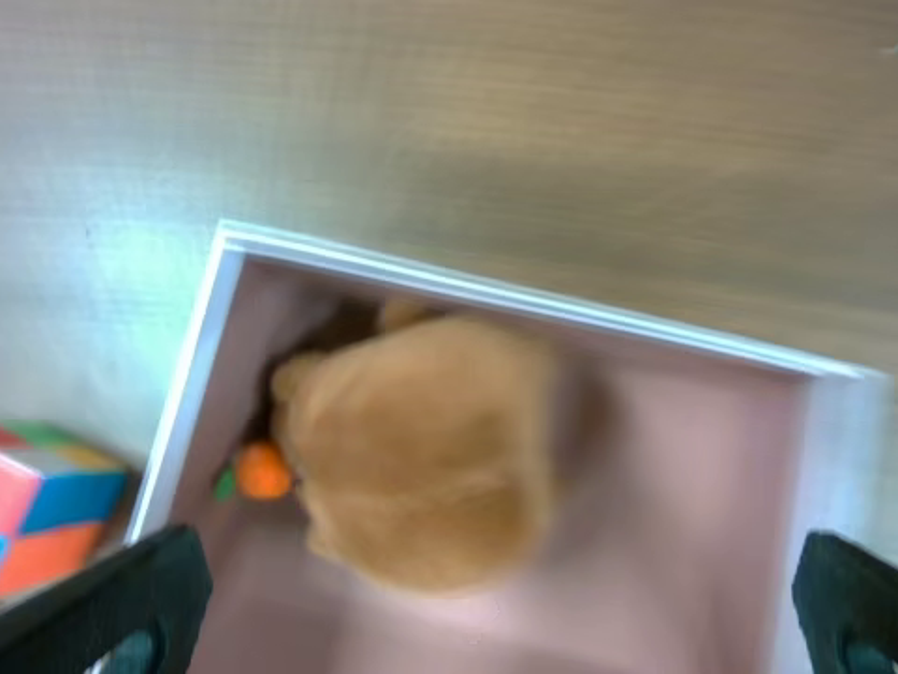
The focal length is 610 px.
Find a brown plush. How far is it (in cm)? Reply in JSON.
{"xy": [412, 418], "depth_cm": 18.4}
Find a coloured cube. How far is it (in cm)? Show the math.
Location: (12, 487)
Opposite edges: (15, 422), (15, 590)
Size in pixels = 590 - 422 = 168 px
Actual size ≈ 6.6 cm
Depth = focal length · actual size / size in pixels = 610 · 6.6 / 168 = 24.0 cm
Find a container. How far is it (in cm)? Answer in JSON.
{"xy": [726, 446], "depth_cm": 25.9}
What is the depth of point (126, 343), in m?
0.277
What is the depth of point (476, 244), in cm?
27.8
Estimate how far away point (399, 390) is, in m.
0.188
